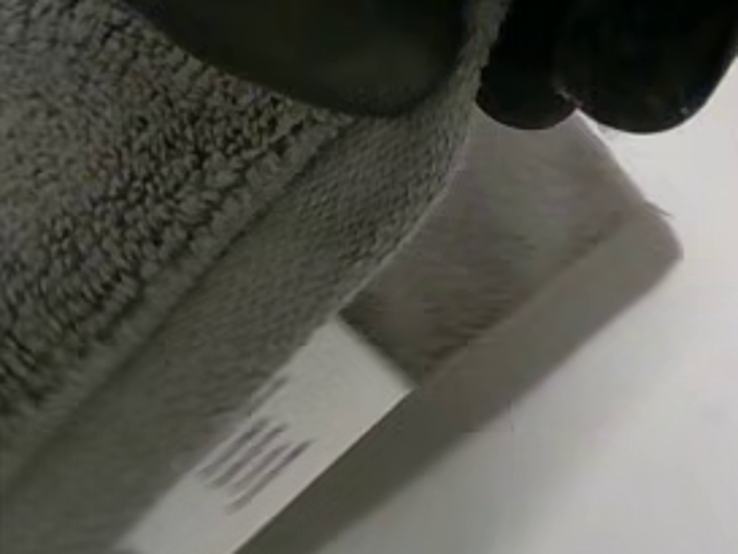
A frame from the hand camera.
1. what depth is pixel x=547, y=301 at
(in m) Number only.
0.295
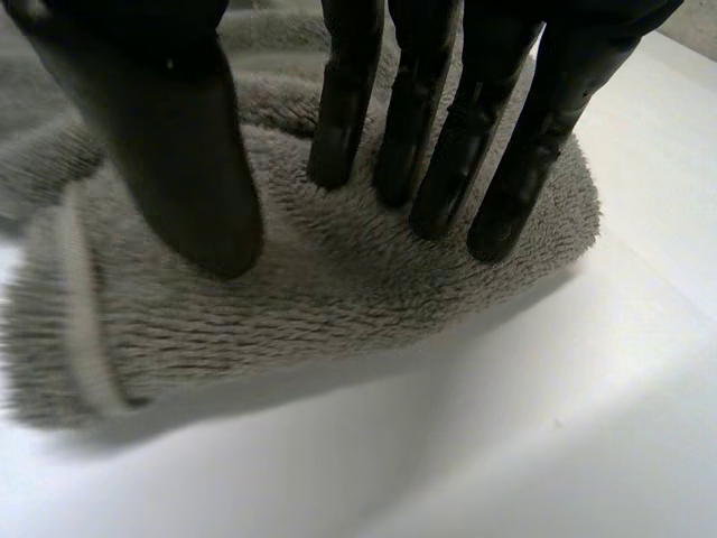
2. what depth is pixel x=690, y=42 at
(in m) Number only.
0.637
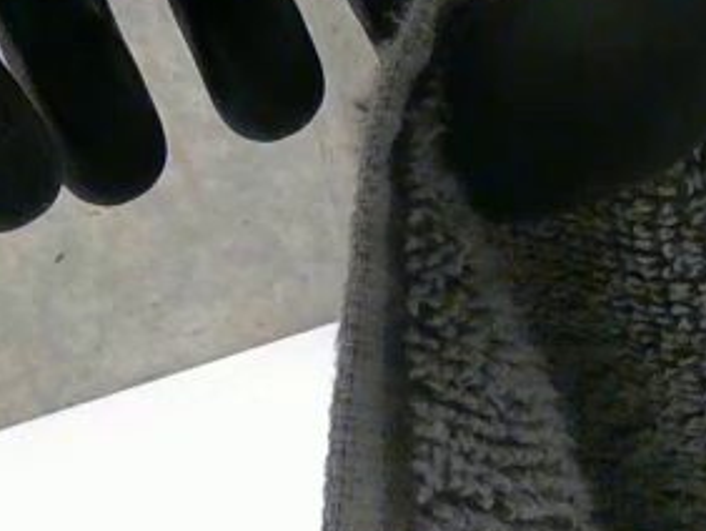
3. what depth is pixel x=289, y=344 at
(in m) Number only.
0.688
